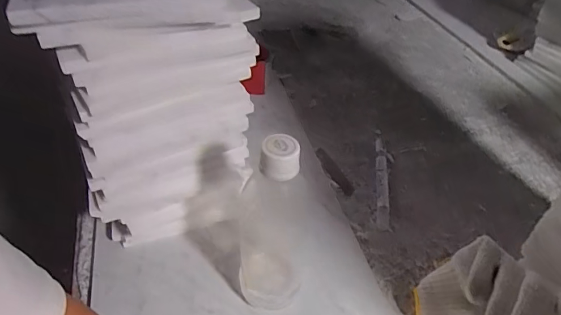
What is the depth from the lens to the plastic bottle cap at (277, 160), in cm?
33.4
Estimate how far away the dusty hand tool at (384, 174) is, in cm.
61.8
